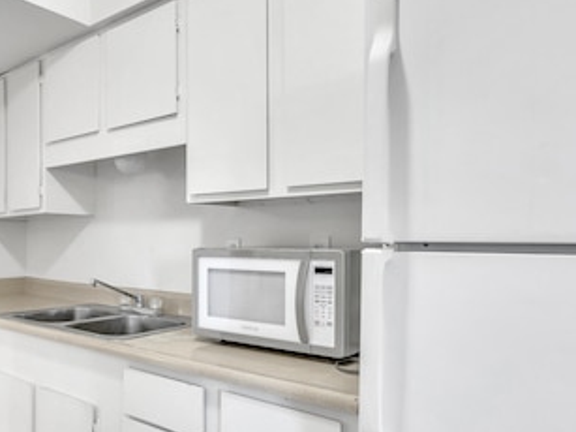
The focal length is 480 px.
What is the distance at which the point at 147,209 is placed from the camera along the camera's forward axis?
2.25 meters

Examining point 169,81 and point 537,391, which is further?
point 169,81

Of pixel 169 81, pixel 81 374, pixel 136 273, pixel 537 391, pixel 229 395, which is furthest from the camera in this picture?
pixel 136 273

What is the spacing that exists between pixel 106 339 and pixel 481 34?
1.28 m

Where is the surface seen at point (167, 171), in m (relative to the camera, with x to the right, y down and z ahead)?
(-0.58, -0.20, 2.20)

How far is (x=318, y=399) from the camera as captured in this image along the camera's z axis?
1032 millimetres

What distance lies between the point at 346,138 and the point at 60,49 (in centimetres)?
155

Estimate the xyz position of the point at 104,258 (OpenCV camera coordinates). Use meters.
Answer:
(-0.98, 0.23, 2.39)

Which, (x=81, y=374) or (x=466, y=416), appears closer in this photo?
(x=466, y=416)

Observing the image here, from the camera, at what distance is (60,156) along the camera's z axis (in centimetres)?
215

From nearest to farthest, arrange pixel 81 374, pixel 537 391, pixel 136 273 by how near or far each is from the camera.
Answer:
pixel 537 391 < pixel 81 374 < pixel 136 273

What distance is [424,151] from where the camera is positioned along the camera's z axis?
81 centimetres

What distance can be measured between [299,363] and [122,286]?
4.41 feet

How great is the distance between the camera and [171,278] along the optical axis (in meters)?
2.15

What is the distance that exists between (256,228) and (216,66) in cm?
63

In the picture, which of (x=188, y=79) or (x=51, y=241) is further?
(x=51, y=241)

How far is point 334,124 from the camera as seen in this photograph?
4.70ft

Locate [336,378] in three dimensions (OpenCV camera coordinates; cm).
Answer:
(10, 38, 114)

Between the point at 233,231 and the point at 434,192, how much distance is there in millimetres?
1274

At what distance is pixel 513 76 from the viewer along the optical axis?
0.77 meters

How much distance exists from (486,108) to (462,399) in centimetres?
43

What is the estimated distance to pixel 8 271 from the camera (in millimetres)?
2679

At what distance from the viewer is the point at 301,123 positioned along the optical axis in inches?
58.6
